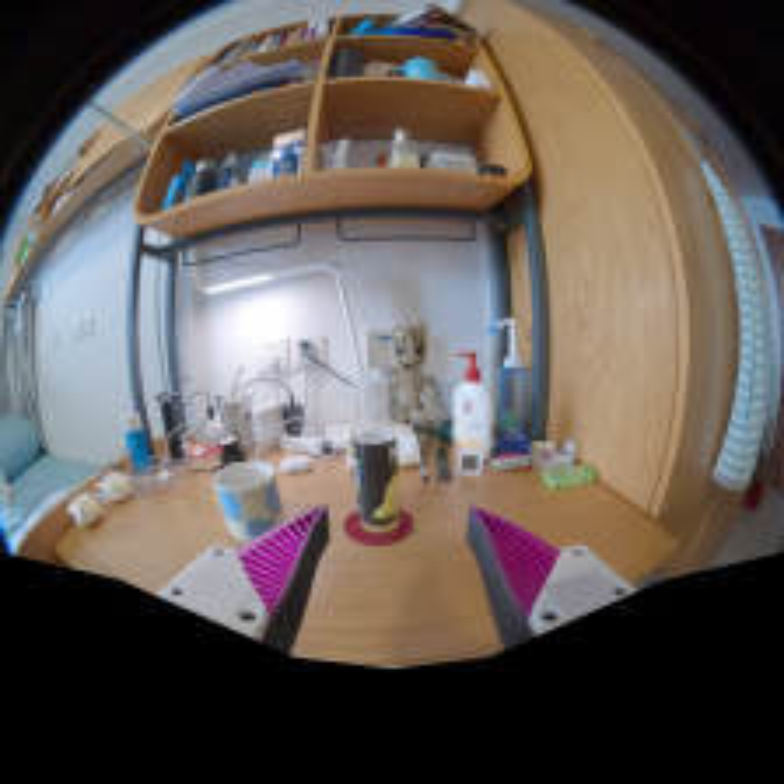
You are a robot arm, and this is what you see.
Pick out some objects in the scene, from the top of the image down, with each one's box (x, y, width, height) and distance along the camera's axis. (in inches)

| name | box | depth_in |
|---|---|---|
| blue bottle | [161, 161, 35, 49] | 16.1 |
| blue bottle | [490, 318, 42, 134] | 26.6 |
| robot figurine | [388, 322, 56, 108] | 24.5 |
| white pump bottle | [452, 354, 42, 104] | 20.8 |
| black and yellow cup | [350, 438, 49, 94] | 13.1 |
| blue and white mug | [214, 462, 70, 80] | 11.8 |
| green plastic packet | [542, 466, 53, 20] | 16.8 |
| red round coaster | [343, 511, 70, 35] | 14.3 |

